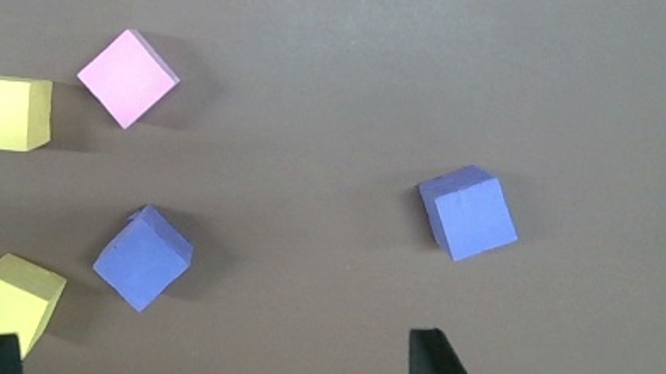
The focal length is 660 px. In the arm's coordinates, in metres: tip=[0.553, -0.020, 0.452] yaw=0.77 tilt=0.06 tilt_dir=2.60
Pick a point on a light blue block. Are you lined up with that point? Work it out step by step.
Light blue block: pixel (466, 203)
Going straight down, the gripper lands at: (251, 133)
Error right in the image ≈ 0.184 m
Error up in the image ≈ -0.056 m
Image right, in the arm's axes = (cos(yaw), sin(yaw)) = (cos(0.77), sin(0.77)) = (0.718, 0.696)
Image up, in the arm's axes = (-sin(yaw), cos(yaw)) = (-0.696, 0.718)
Move = error right × image right + error up × image up = 0.184 × (0.718, 0.696) + (-0.056) × (-0.696, 0.718) = (0.171, 0.088) m
Goal = tip + move = (0.553, -0.020) + (0.171, 0.088) = (0.724, 0.068) m
Distance to move = √(0.171² + 0.088²) = 0.192 m
Lined up (within 0.02 m)? 0.192 ≥ 0.02, so no
